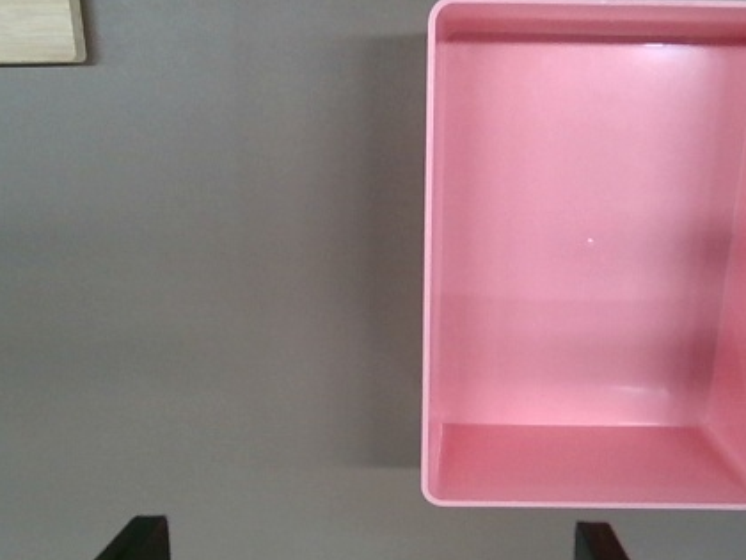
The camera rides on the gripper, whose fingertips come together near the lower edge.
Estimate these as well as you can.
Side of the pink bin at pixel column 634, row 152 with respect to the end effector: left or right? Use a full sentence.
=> To center on the pink bin, the arm must translate right.
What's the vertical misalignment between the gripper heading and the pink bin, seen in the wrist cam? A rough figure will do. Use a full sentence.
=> According to the wrist camera, the pink bin sits relative to the claw's center line at 116 millimetres up.
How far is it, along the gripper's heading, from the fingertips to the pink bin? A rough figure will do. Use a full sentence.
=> Depth-wise, along the approach, the pink bin lies in front of the fingers by 349 millimetres.
